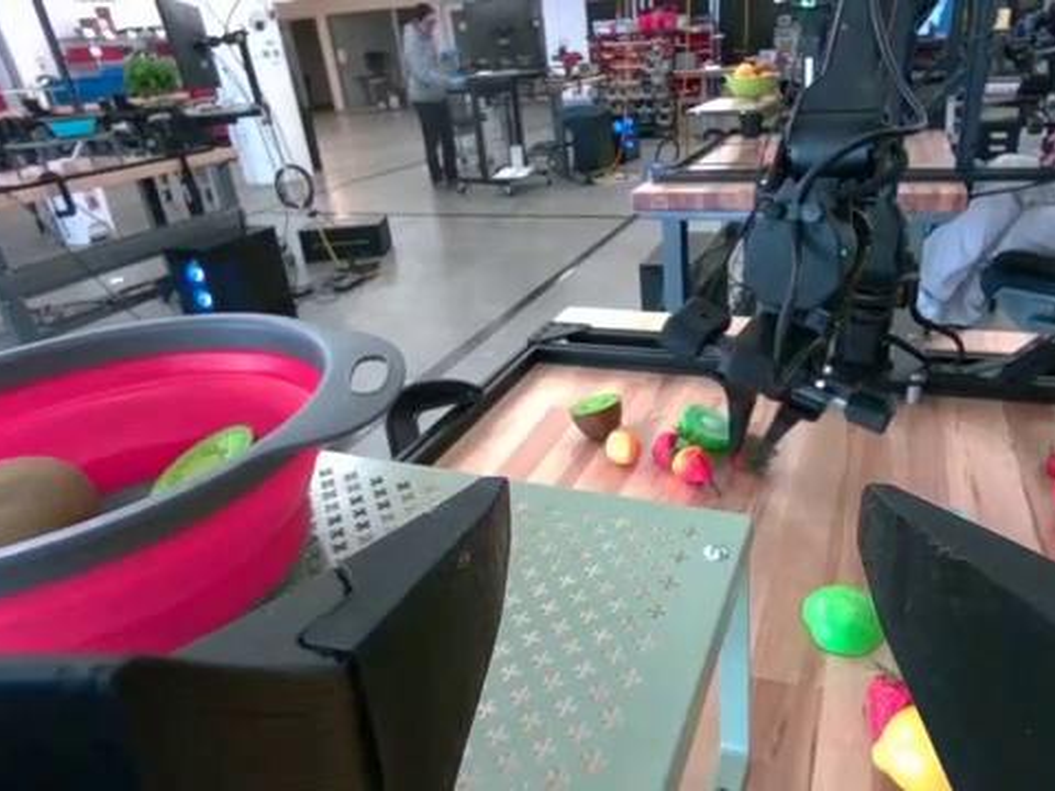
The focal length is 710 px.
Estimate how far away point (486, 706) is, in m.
0.225
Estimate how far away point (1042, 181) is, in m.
1.613
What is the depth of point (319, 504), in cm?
33.7
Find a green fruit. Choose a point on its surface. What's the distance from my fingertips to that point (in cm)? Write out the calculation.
Where the fingertips would meet: at (685, 525), depth ≈ 11.0 cm
Green fruit: at (838, 616), depth ≈ 42.9 cm
Forward = object depth - fingertip depth = 42.9 - 11.0 = 31.9 cm
Right of the fingertips ≈ 12.2 cm
Down from the fingertips ≈ 11.1 cm
Distance = √(forward² + right² + down²) = √(31.9² + 12.2² + 11.1²) = 35.9 cm
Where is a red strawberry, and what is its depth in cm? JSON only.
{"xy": [886, 695], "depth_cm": 36.8}
